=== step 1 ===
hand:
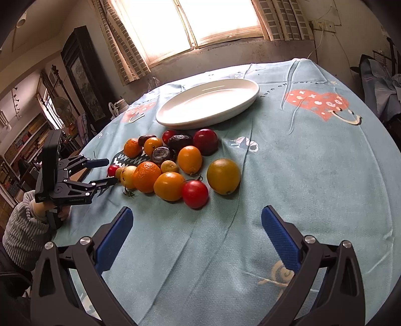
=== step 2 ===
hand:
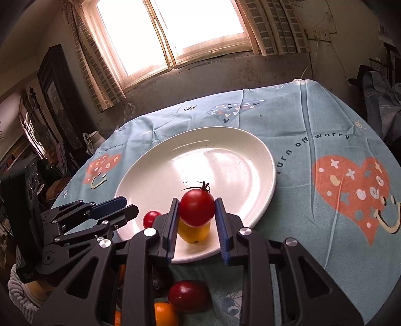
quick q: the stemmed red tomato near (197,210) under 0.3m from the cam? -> yes
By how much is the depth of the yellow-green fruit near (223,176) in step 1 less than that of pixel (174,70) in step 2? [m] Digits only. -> 0.753
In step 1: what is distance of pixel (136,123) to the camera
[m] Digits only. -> 0.458
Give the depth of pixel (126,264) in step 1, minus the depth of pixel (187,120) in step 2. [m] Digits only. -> -0.276
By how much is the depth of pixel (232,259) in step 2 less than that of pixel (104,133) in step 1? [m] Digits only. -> 0.465
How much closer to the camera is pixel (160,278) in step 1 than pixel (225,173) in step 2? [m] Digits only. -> 0.115
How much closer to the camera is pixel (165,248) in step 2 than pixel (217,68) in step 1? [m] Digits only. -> 0.971
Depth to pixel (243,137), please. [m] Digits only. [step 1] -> 0.229
